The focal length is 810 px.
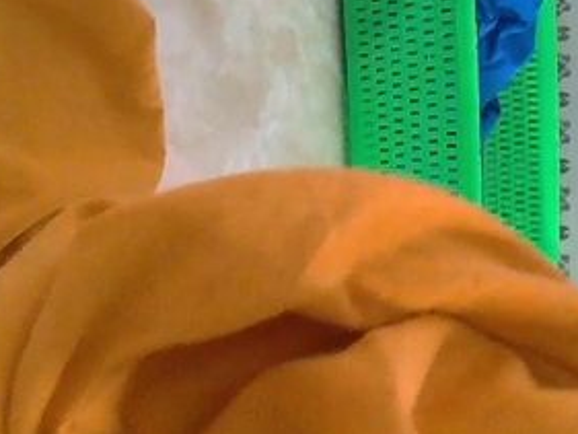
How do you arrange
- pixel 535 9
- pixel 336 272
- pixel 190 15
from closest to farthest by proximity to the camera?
pixel 336 272
pixel 190 15
pixel 535 9

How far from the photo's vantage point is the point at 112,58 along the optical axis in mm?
274

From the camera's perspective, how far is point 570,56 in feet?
2.364

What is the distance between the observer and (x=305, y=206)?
11.6 cm

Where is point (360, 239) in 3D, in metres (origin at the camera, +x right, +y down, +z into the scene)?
(0.010, 0.003, 0.117)

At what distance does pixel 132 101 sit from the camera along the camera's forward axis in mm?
280

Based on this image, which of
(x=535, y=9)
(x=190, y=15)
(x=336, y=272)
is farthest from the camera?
(x=535, y=9)

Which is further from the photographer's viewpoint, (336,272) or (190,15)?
(190,15)

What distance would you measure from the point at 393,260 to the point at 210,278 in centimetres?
2.8

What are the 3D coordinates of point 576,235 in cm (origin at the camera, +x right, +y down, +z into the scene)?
(25.3, 1.6, 70.0)

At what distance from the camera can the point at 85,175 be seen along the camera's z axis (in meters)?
0.266

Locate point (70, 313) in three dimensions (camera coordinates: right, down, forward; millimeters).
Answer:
(-30, 13, 112)

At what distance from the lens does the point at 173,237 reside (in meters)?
0.114

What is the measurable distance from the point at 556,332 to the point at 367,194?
1.39 inches

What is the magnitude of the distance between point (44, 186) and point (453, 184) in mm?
295

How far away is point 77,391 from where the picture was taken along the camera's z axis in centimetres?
11.0

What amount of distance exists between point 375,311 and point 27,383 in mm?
49

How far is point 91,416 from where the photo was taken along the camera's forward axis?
0.111 m

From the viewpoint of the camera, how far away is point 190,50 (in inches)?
15.69

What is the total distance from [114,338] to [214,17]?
0.328m

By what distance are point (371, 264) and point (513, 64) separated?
507mm

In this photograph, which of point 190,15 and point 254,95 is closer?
point 190,15
